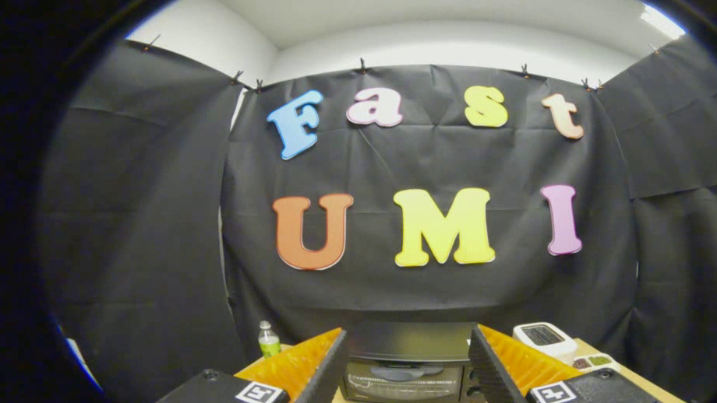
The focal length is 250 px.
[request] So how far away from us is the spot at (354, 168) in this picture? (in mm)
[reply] 932 millimeters.
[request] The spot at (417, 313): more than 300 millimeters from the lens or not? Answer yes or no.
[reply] Yes.
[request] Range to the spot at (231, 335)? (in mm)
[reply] 791 millimeters.
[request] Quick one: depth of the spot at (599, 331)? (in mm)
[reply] 505 millimeters.
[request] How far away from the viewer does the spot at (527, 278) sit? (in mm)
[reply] 669 millimeters.
